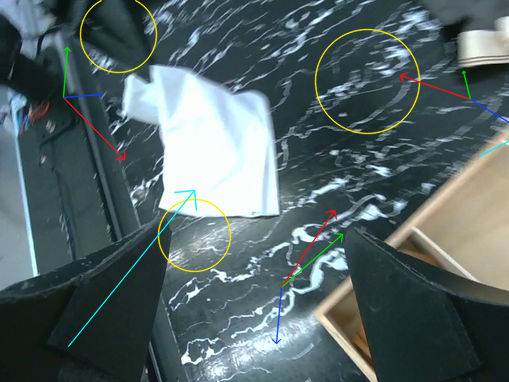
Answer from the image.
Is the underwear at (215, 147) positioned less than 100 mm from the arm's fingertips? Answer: Nope.
